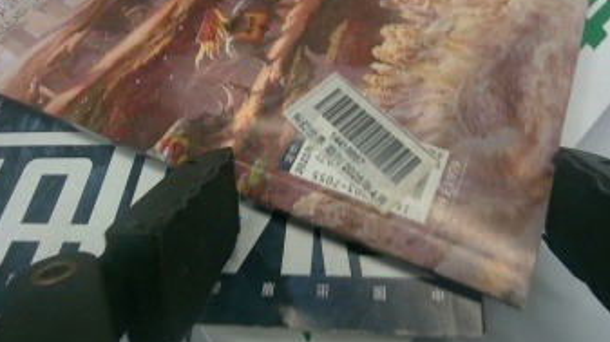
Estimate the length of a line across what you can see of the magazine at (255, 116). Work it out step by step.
True size ~ 14.2 cm
Edge pixels: (62, 116), (562, 116)
Size in pixels = 562 - 62 = 500 px
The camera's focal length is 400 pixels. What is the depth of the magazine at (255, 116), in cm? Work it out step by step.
Distance = focal length * true size / size in pixels = 400 * 14.2 / 500 = 11.4 cm
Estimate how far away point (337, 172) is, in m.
0.09
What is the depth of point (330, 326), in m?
0.09
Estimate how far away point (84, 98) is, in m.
0.12
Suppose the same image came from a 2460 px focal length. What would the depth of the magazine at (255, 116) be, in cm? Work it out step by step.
Distance = focal length * true size / size in pixels = 2460 * 14.2 / 500 = 69.9 cm
